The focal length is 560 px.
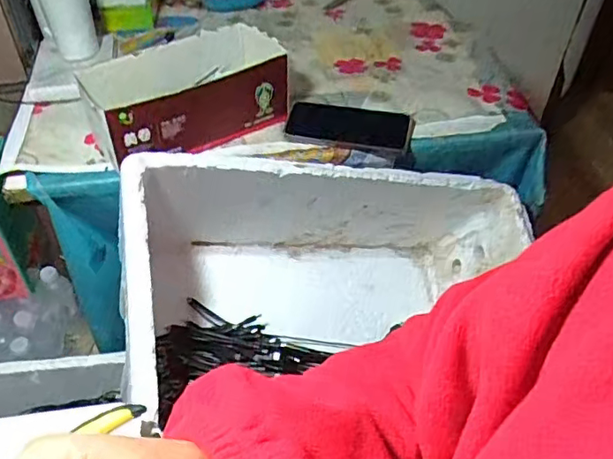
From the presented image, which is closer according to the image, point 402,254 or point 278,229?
point 278,229

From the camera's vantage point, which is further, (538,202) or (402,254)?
(402,254)

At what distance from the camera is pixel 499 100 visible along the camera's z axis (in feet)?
2.841

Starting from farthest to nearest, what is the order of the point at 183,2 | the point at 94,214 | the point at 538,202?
the point at 183,2, the point at 538,202, the point at 94,214

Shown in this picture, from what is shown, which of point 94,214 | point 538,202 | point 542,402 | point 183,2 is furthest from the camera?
point 183,2

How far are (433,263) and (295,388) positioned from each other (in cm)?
65.7

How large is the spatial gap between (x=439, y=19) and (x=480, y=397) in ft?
3.068

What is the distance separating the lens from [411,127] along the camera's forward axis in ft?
2.646

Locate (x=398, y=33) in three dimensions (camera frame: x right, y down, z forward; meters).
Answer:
(0.146, -0.319, 1.017)

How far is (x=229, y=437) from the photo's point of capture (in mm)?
257

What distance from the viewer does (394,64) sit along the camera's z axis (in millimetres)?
945

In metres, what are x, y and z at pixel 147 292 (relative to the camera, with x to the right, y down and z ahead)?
(-0.169, 0.067, 0.574)

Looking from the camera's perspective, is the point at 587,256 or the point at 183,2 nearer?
the point at 587,256

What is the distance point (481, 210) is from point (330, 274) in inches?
9.14

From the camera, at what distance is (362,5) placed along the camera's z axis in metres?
1.104

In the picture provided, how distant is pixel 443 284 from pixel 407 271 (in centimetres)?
6.5

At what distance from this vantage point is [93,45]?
92.5 cm

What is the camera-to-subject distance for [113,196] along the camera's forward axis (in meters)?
0.731

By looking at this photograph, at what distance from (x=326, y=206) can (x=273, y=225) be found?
0.268 feet

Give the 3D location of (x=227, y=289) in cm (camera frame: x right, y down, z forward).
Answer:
(-11.8, 9.1, 81.7)

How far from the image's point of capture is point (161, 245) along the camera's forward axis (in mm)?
785

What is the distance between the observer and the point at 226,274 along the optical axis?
826 mm
